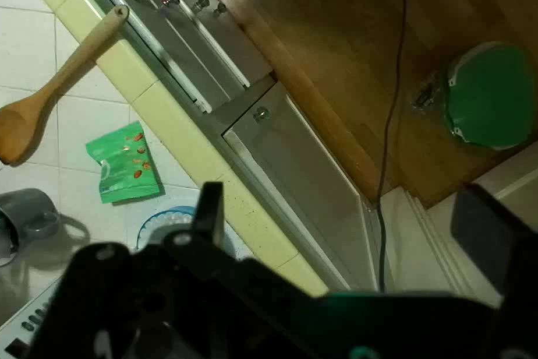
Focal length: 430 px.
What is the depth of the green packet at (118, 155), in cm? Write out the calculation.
True size ≈ 9.7 cm
Opposite edges: (112, 132), (131, 198)
Size in pixels = sqrt((131 - 112)^2 + (198 - 132)^2) = 69 px
Depth = focal length * true size / size in pixels = 430 * 9.7 / 69 = 60.4 cm
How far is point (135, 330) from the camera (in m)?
0.11
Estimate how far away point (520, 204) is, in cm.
121.0
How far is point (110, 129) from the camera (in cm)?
60.1
